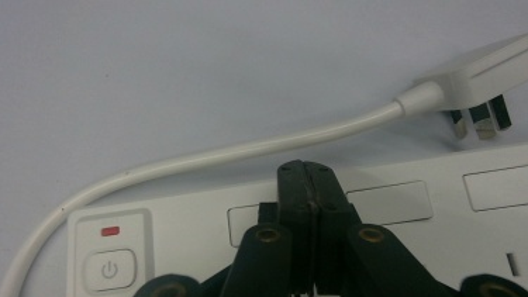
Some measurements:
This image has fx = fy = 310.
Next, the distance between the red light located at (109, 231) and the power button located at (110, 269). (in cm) 1.3 centimeters
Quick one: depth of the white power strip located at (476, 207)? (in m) 0.108 meters
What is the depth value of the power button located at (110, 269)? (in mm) 108 millimeters
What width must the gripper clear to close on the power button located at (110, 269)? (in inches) 0.5 inches
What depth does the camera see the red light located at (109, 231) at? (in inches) 4.4 inches
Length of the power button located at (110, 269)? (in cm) 1.9 centimeters
